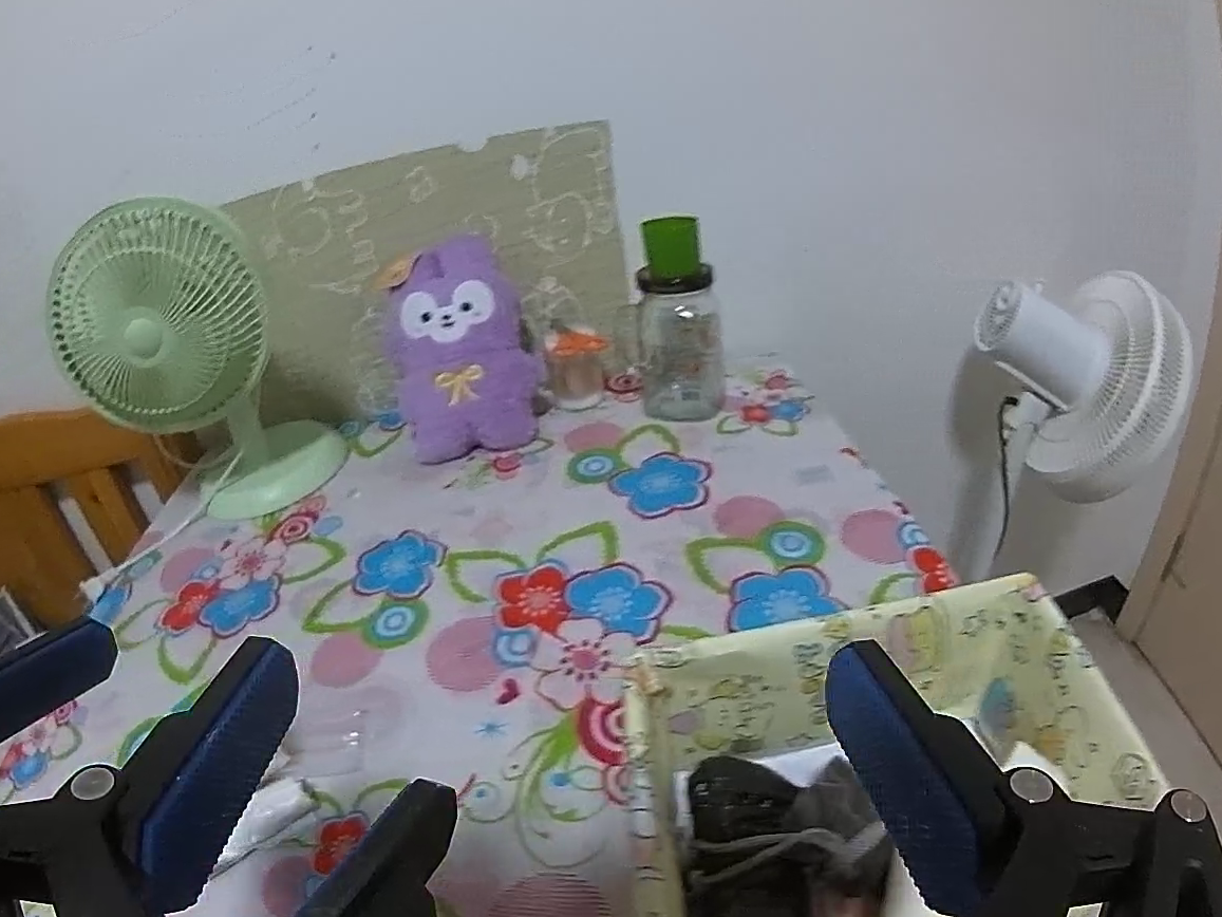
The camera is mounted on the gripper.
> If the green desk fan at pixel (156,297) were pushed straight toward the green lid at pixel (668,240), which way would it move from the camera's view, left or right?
right
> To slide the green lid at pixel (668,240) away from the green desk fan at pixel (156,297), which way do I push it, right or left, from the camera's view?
right
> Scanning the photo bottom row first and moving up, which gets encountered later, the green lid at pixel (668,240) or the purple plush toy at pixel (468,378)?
the green lid
